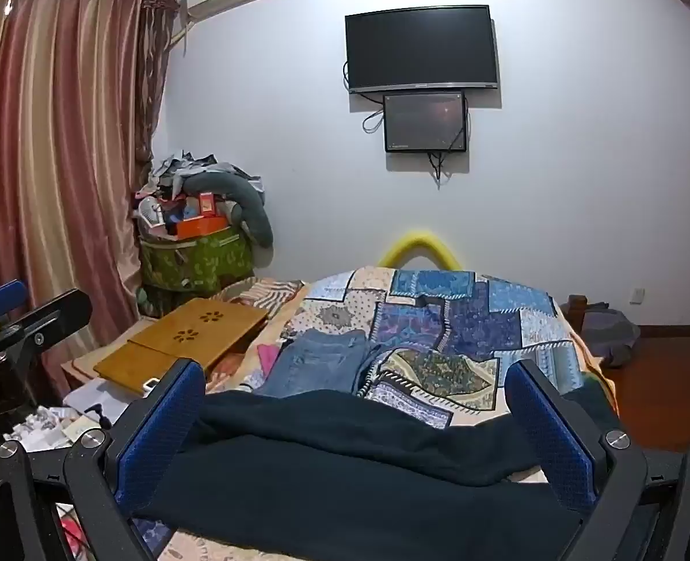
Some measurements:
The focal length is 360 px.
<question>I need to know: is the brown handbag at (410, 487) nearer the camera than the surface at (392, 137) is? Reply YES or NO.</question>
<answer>not in frame</answer>
<question>Calculate the distance from the surface at (222, 180) to the pants at (365, 482). Measure in cm. Number only.</question>
<answer>178.2</answer>
